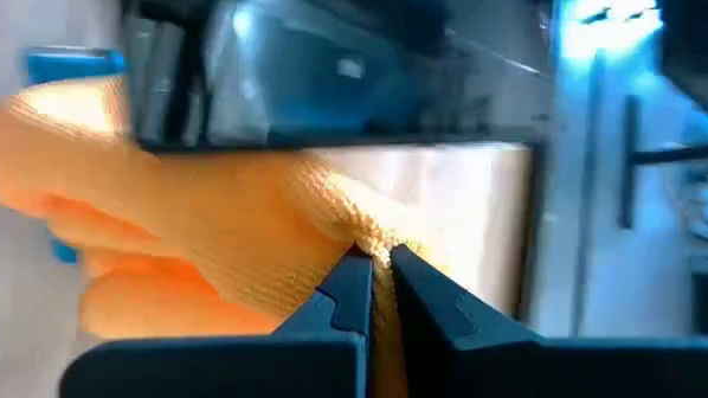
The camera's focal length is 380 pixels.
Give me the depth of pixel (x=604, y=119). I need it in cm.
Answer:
201.7
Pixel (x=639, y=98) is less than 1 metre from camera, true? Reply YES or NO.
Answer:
NO
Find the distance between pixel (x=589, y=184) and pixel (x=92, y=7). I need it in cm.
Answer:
213.9
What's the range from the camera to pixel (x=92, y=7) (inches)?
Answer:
10.3
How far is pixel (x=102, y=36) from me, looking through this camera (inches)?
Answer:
10.4
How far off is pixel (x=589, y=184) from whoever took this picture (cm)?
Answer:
191.6
